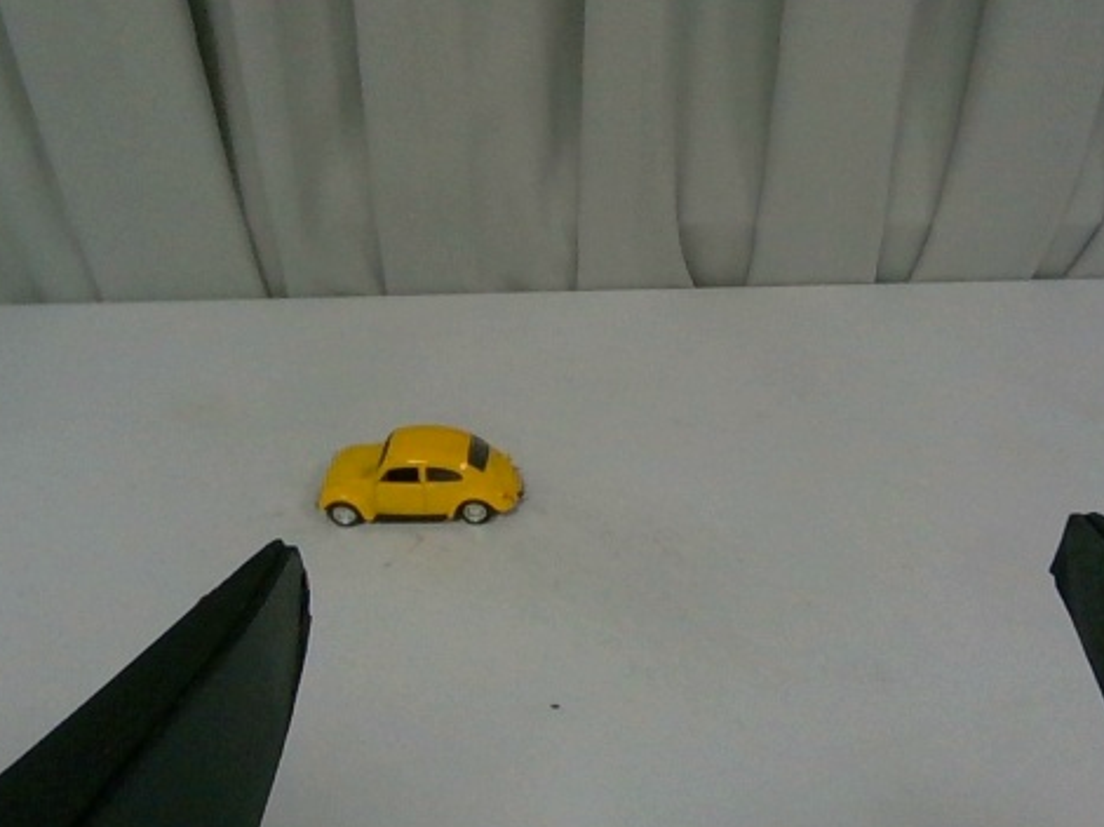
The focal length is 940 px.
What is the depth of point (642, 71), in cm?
57.8
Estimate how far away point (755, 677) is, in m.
0.399
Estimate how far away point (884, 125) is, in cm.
60.3
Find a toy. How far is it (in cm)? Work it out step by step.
Location: (433, 468)
Edges: (327, 476), (517, 473)
Size in the image = sqrt((517 - 327)^2 + (476 - 473)^2) = 190 px
Actual size ≈ 9.4 cm
Depth = focal length * actual size / size in the image = 940 * 9.4 / 190 = 46.5 cm
